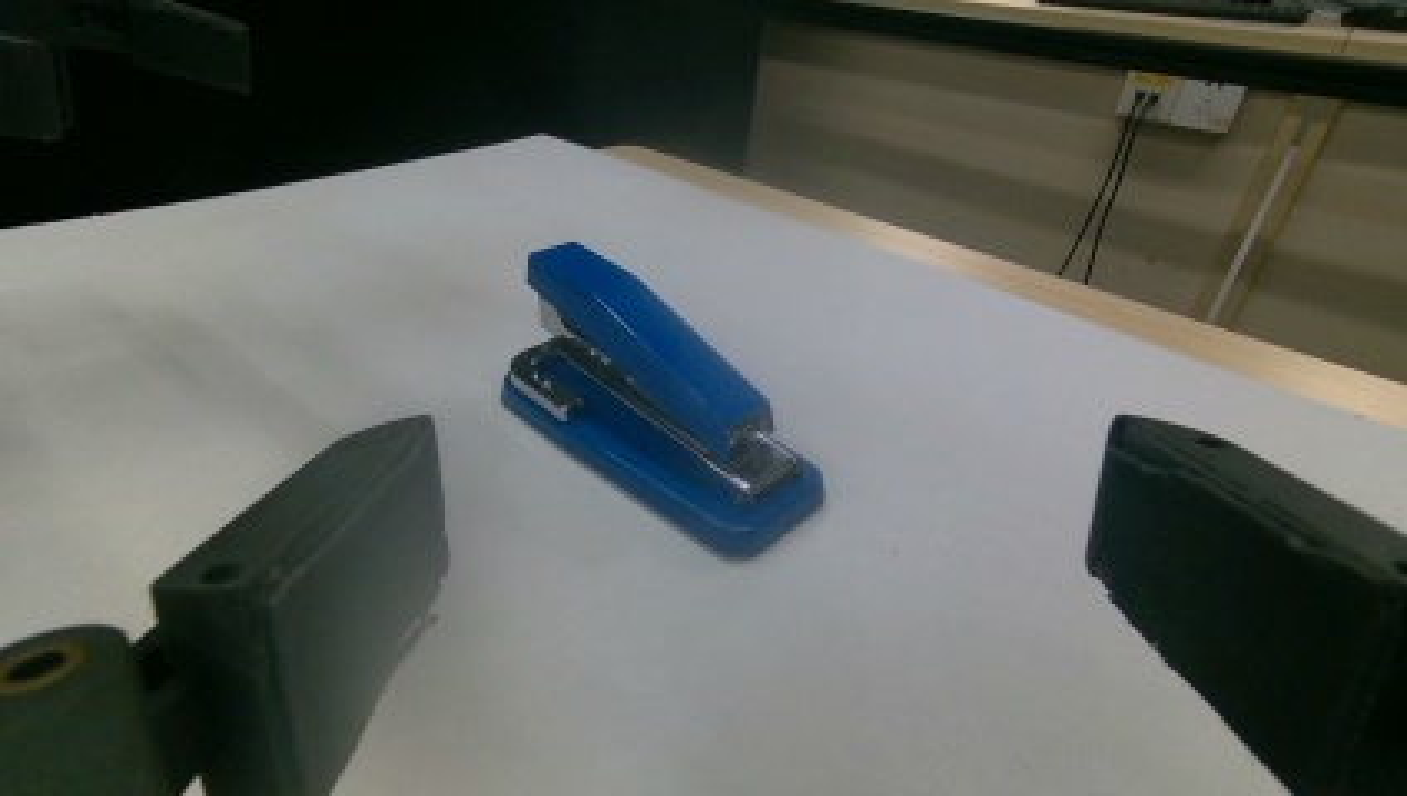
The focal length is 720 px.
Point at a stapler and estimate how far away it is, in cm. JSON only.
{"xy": [622, 389], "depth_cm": 26.1}
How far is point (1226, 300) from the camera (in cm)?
127.7
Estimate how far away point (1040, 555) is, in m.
0.233
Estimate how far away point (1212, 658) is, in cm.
7.1
